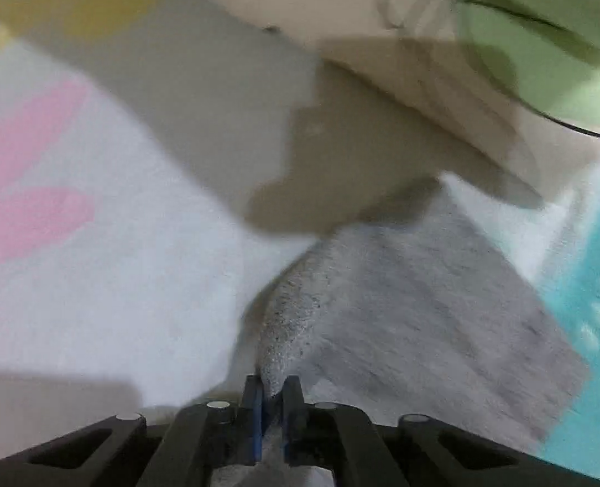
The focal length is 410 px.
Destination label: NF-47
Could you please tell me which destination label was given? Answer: The destination label given is NF-47.
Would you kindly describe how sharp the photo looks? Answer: Somewhat soft and slightly blurry.
Which of the spot at pixel (410,317) or the spot at pixel (436,121) is the shorter distance from the camera? Reply in plain English. Answer: Of the spot at pixel (410,317) and the spot at pixel (436,121), the camera is closer to the spot at pixel (410,317).
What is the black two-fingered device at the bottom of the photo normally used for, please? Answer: It is normally used for gripping and picking up objects.
Could you estimate how far the spot at pixel (95,273) is from the camera? Reply in plain English. Answer: Looking through the camera, the spot at pixel (95,273) is about 17.6 centimeters away.
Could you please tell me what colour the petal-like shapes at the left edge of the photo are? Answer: The petal-like shapes at the left edge are pink.
